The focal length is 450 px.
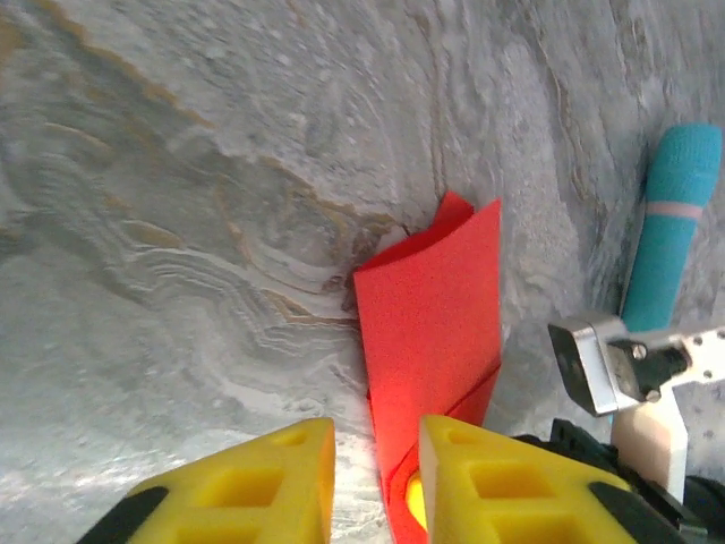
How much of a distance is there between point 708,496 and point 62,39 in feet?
0.929

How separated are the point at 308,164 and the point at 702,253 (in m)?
0.533

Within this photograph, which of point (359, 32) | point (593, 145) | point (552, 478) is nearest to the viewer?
point (552, 478)

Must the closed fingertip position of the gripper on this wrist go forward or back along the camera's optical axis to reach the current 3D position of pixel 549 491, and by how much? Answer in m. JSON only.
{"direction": "back", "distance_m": 0.028}

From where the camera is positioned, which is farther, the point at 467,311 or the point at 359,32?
the point at 467,311

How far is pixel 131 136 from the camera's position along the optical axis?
0.117 metres

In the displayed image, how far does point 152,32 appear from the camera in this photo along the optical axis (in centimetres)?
11.6

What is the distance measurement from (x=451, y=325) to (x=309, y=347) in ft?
0.259

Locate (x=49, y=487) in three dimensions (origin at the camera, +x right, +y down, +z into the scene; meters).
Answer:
(-0.084, 0.057, 0.116)

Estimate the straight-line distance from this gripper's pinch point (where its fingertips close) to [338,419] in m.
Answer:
0.091

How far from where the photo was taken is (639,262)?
344 mm

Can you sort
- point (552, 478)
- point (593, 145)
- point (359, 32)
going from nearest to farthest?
point (552, 478) → point (359, 32) → point (593, 145)

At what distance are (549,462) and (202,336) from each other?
4.16 inches

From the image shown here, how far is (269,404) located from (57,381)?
65mm

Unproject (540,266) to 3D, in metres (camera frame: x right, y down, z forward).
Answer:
(0.104, -0.003, 0.266)

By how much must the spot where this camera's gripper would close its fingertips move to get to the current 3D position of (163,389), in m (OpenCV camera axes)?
(-0.062, 0.000, 0.039)

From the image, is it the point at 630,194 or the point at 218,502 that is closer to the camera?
the point at 218,502

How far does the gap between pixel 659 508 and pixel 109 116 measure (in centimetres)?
23.8

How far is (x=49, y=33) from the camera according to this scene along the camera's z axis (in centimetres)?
10.3

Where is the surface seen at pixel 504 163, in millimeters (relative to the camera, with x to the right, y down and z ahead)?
(70, -56, 227)

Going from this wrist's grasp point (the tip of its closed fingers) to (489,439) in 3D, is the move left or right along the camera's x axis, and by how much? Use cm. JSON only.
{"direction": "right", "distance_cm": 2.0}

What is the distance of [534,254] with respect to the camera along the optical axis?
259mm

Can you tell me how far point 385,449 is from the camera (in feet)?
0.647

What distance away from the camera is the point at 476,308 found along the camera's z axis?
22.7cm

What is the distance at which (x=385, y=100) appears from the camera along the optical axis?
171 millimetres

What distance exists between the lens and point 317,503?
0.252ft

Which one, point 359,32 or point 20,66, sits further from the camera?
point 359,32
